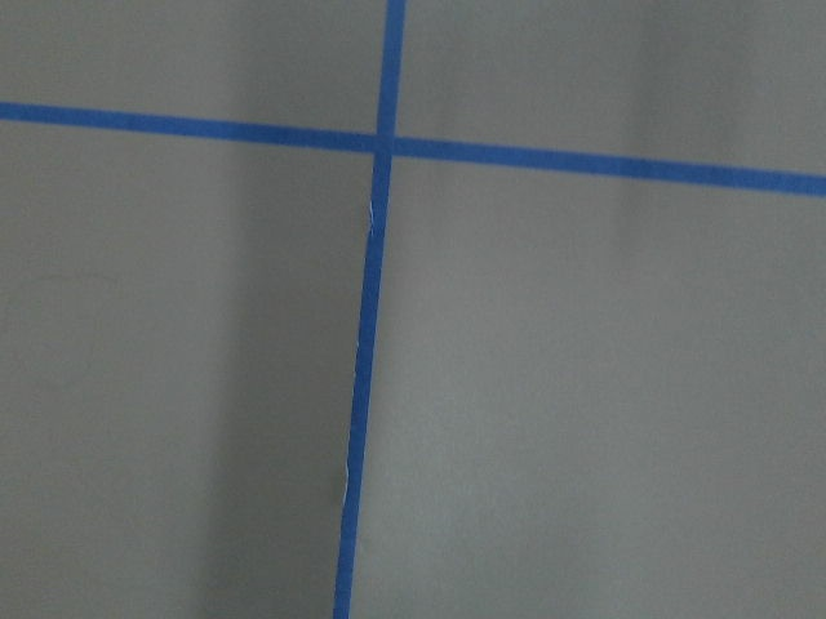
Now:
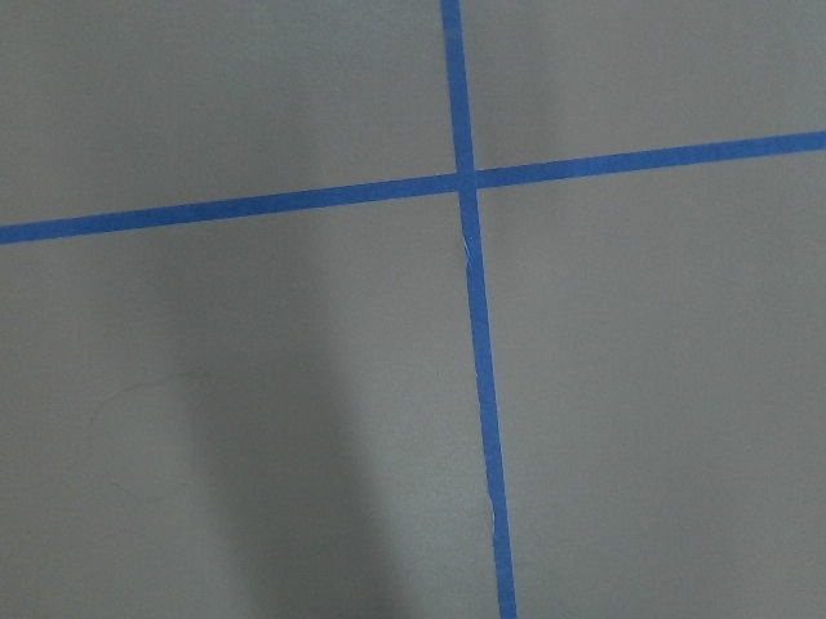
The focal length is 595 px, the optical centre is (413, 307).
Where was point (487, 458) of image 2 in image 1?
[352, 427]
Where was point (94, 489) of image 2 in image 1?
out of view
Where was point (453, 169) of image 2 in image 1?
[373, 130]
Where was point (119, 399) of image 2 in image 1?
[32, 285]
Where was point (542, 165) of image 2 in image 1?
[465, 145]
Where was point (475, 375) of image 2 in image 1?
[357, 343]
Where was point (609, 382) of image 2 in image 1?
[489, 383]
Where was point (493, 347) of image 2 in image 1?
[380, 319]
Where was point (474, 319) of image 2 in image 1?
[366, 286]
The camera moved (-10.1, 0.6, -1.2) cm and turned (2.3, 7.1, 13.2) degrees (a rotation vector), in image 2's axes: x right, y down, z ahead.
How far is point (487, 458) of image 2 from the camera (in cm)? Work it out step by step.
Same point in image 1: (352, 427)
Lens distortion: small
Corrected for the turn = (352, 427) rotated by (-2.3, -7.1, -13.2) degrees = (309, 474)
Disparity in x = 309 - 487 = -178 px
Pixels from centre = 309 - 413 = -104 px
Depth = (focal length * move right - pixels from centre * move ahead) / disparity = (595 * (-10.1) - (-104) * (-1.2)) / (-178) = (-6009.5 - 124.8) / (-178) = -6134.3 / (-178) = 34.5 cm
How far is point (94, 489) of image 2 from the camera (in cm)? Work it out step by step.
Same point in image 1: out of view, so can't triangulate
Depth by eye ~ 34.8 cm
